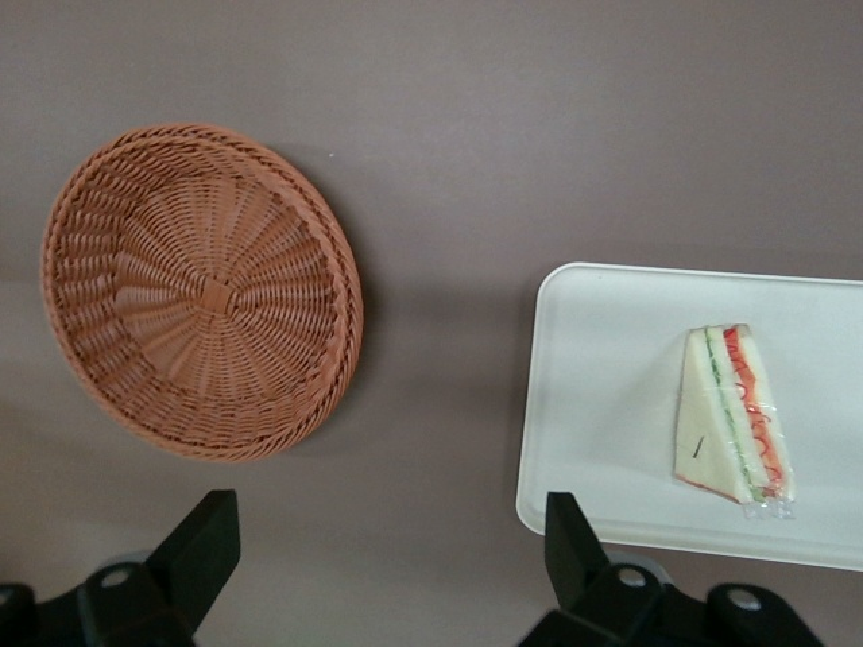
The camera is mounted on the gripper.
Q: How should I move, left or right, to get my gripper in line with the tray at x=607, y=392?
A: Right
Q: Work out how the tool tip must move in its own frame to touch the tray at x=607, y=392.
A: 0.170m right, 0.055m down and 0.304m forward
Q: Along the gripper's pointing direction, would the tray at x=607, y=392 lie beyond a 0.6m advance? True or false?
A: False
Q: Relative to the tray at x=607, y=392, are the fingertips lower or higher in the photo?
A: Lower
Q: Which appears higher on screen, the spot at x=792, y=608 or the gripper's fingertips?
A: The gripper's fingertips
